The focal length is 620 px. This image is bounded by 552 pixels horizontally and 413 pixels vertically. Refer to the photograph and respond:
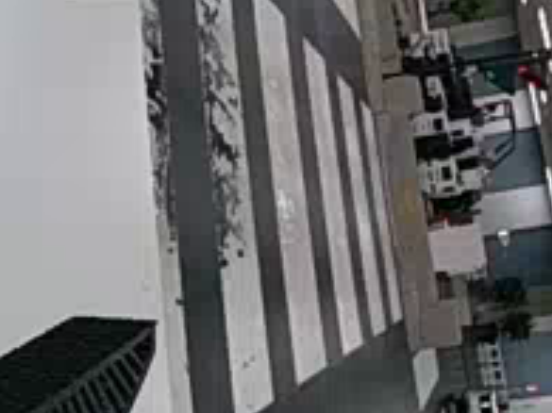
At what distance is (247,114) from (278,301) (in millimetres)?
953

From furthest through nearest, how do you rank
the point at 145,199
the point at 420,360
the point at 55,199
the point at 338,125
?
the point at 420,360 → the point at 338,125 → the point at 145,199 → the point at 55,199

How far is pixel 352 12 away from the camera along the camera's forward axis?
6.462 m

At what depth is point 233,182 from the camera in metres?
2.859

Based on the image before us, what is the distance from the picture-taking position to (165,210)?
2284 millimetres

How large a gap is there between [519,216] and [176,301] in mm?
13380

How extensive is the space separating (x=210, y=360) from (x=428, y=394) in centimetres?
542.1

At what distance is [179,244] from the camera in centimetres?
235.3

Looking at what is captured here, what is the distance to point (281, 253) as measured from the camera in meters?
3.302

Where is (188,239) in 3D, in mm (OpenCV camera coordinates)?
(-317, 117, 2419)

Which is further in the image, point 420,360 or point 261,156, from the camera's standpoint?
point 420,360

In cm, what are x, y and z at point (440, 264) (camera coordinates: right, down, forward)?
(235.1, 83.3, 864.0)

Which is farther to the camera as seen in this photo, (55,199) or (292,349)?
(292,349)

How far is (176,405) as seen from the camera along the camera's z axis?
7.152 feet

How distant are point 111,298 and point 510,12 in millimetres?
15003

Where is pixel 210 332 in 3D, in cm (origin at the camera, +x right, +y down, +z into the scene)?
(-23.5, 47.6, 247.4)

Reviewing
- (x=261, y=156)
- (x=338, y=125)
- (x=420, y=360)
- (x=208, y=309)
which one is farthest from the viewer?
(x=420, y=360)

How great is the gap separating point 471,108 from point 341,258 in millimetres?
6731

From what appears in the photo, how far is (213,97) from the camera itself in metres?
2.794

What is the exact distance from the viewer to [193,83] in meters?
2.635

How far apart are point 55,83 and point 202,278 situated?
190.7cm

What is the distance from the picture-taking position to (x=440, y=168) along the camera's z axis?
8.997 m

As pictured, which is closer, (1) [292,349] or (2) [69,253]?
(2) [69,253]
